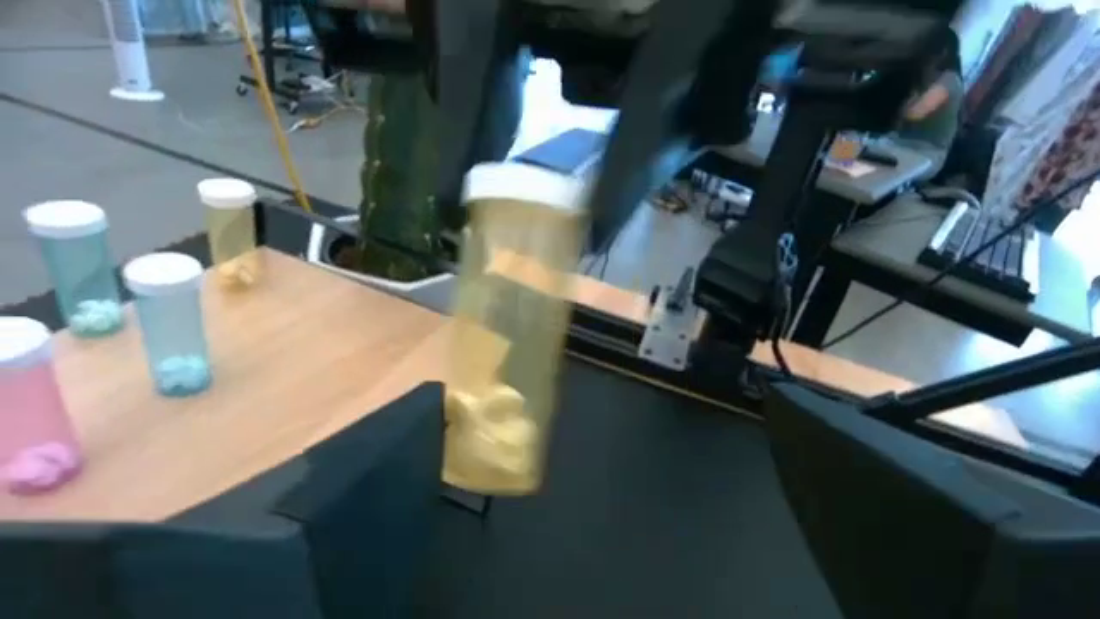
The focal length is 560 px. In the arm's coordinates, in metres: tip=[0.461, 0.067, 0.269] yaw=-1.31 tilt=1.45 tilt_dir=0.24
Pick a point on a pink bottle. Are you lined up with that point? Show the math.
Pink bottle: pixel (40, 447)
Going straight down, the gripper lands: below the image
Gap right in the image ≈ -0.177 m
Gap up in the image ≈ 0.062 m
Image right, in the arm's axes = (cos(yaw), sin(yaw)) = (cos(-1.31), sin(-1.31)) = (0.258, -0.966)
Image up, in the arm's axes = (-sin(yaw), cos(yaw)) = (0.966, 0.258)
Move = gap right × image right + gap up × image up = -0.177 × (0.258, -0.966) + 0.062 × (0.966, 0.258) = (0.014, 0.187) m
New position = tip + move = (0.461, 0.067) + (0.014, 0.187) = (0.475, 0.254) m
Length of the move = √(0.014² + 0.187²) = 0.188 m
Lined up (within 0.02 m)? 0.188 ≥ 0.02, so no
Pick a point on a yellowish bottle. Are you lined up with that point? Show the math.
Yellowish bottle: pixel (227, 195)
Going straight down, the gripper lands: below the image
Gap right in the image ≈ -0.186 m
Gap up in the image ≈ 0.210 m
Image right, in the arm's axes = (cos(yaw), sin(yaw)) = (cos(-1.31), sin(-1.31)) = (0.258, -0.966)
Image up, in the arm's axes = (-sin(yaw), cos(yaw)) = (0.966, 0.258)
Move = gap right × image right + gap up × image up = -0.186 × (0.258, -0.966) + 0.210 × (0.966, 0.258) = (0.155, 0.234) m
New position = tip + move = (0.461, 0.067) + (0.155, 0.234) = (0.616, 0.301) m
Length of the move = √(0.155² + 0.234²) = 0.281 m
Lined up (within 0.02 m)? 0.281 ≥ 0.02, so no
